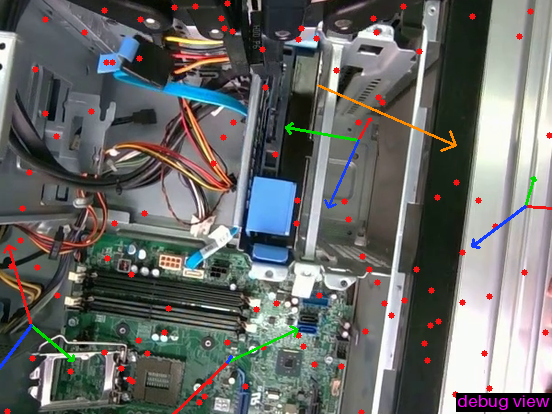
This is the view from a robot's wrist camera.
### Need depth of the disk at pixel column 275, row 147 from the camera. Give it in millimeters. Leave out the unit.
180

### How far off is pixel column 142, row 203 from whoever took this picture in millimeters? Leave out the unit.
329

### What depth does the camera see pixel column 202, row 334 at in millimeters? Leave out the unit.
317

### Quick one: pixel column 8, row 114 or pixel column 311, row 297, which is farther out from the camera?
pixel column 311, row 297

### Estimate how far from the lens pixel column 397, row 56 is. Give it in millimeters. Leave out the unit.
184

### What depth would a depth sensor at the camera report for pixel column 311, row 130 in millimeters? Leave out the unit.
180

